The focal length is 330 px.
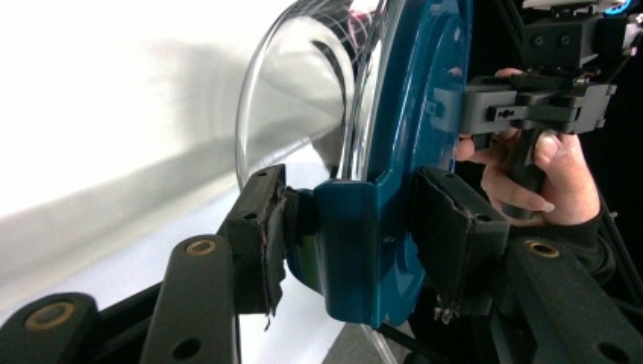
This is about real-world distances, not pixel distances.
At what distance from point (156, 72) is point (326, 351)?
0.407m

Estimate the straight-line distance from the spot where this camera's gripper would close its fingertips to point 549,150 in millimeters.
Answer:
179

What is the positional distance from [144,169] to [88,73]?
0.351 feet

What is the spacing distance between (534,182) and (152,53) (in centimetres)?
41.7

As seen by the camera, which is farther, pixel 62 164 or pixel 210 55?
pixel 210 55

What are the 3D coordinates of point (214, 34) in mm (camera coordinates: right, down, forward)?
(-156, -215, 476)

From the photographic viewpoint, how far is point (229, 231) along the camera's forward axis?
7.6 centimetres

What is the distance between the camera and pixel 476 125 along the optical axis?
188 mm

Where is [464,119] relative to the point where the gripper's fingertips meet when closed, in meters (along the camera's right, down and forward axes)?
(0.071, -0.043, 0.072)

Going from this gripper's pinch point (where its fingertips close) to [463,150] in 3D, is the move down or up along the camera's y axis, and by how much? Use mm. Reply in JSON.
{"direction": "up", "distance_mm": 33}

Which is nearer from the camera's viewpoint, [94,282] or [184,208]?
[94,282]

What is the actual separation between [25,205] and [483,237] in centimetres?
31.2

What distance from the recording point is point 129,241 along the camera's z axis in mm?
292

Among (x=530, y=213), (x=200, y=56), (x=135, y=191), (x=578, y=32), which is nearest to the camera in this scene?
(x=578, y=32)

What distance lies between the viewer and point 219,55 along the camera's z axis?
0.465 meters

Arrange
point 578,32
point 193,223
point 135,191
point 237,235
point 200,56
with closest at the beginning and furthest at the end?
point 237,235
point 578,32
point 135,191
point 193,223
point 200,56

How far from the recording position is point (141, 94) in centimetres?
35.3

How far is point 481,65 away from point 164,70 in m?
0.938

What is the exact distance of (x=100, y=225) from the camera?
0.279 m

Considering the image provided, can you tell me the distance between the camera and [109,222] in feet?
0.937

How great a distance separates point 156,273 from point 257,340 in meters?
0.134

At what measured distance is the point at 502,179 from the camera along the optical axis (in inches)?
10.64

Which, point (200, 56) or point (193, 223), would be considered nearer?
point (193, 223)

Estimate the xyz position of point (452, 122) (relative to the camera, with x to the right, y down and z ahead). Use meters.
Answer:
(0.070, -0.032, 0.176)

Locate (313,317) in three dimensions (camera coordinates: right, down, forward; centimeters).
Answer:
(-1.1, 18.0, 43.7)

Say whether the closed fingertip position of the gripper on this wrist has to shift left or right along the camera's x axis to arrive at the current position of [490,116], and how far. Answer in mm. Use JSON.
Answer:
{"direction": "right", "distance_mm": 87}

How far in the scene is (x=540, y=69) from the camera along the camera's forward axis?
24.3 centimetres
